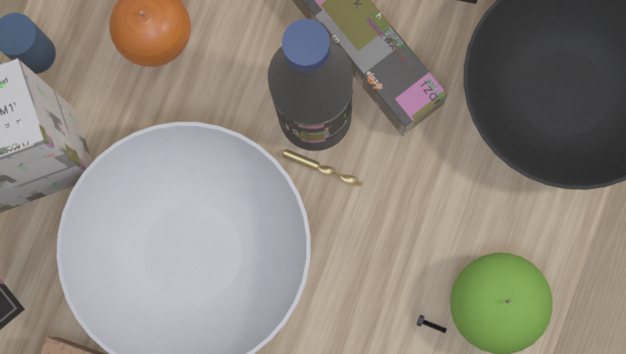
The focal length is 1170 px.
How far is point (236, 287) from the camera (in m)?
0.931
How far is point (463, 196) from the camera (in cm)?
94.2
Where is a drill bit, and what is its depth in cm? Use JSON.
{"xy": [322, 168], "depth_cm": 94.2}
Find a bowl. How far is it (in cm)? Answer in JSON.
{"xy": [552, 89], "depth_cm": 94.9}
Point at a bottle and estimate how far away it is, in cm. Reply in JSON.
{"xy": [311, 86], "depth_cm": 77.8}
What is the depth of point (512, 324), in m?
0.858
